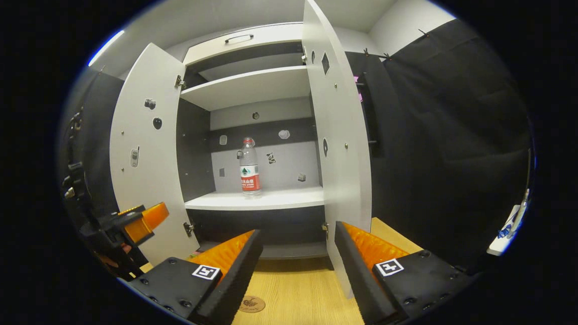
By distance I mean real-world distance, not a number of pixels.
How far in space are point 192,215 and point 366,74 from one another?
1365mm

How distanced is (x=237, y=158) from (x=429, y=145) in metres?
1.16

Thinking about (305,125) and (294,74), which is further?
(305,125)

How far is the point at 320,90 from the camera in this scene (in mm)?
347

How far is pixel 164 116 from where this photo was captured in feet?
1.34

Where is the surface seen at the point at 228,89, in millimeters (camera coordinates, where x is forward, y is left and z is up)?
(532, 238, 319)

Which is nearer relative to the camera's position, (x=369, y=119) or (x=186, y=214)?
(x=186, y=214)

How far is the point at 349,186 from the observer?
9.08 inches

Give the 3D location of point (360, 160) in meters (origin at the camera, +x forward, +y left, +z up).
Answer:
(0.187, -0.090, 0.003)

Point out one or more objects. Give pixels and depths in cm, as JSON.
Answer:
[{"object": "doors", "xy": [341, 127], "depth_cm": 23.9}]

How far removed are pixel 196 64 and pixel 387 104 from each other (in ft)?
3.73

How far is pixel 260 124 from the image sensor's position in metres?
0.74

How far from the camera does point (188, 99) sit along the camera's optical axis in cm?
54.1

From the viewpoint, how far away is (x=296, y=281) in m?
0.48

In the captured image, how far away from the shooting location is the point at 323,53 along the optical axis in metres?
0.24

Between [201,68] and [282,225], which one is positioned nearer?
[201,68]

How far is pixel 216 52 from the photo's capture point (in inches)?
17.96

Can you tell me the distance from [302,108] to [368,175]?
625 millimetres
